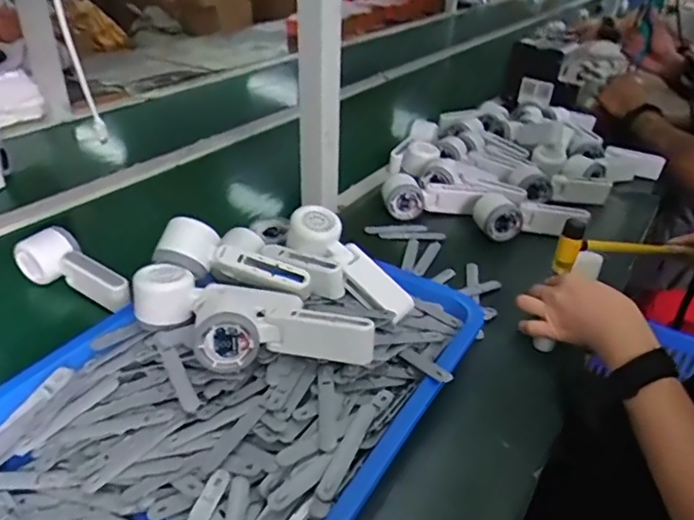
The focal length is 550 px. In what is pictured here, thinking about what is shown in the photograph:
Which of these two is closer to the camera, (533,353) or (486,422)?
(486,422)

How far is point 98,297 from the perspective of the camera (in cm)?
65.4

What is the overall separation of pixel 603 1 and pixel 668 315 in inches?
67.35

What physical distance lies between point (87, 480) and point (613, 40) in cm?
174.7

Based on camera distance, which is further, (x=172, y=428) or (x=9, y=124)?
(x=9, y=124)

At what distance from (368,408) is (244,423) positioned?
10.9 centimetres

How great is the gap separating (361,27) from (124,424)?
2115 millimetres

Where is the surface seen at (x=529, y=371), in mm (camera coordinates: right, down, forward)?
(186, 113, 561)

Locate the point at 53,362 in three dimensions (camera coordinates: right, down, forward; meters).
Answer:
(-0.278, 0.097, 0.521)

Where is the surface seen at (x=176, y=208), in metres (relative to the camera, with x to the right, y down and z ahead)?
(-0.469, -0.142, 1.519)

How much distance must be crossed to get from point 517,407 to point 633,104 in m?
1.11

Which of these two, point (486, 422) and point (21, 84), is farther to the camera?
point (21, 84)

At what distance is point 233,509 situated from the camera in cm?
42.6

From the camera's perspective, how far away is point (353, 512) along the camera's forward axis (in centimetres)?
42.4

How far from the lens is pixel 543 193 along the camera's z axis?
35.33 inches

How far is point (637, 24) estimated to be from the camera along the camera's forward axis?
1.21 metres

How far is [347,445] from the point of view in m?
0.46

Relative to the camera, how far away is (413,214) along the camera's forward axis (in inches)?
33.80

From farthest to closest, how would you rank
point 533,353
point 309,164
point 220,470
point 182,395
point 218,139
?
1. point 218,139
2. point 309,164
3. point 533,353
4. point 182,395
5. point 220,470

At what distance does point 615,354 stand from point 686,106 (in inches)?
39.11

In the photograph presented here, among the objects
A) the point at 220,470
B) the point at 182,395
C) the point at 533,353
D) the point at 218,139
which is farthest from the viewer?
the point at 218,139

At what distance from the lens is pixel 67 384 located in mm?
504

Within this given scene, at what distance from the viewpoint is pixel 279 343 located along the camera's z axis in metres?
0.52
